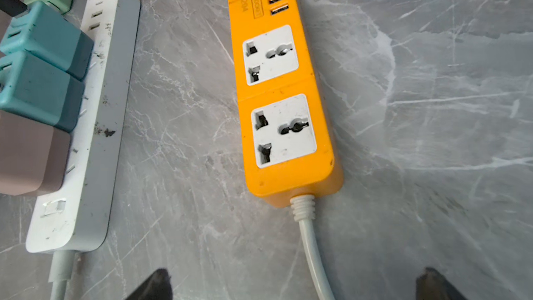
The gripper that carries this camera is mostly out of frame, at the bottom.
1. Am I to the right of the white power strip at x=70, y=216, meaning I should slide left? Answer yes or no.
Yes.
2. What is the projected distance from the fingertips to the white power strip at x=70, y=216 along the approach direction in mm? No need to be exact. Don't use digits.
Seventy-five millimetres.
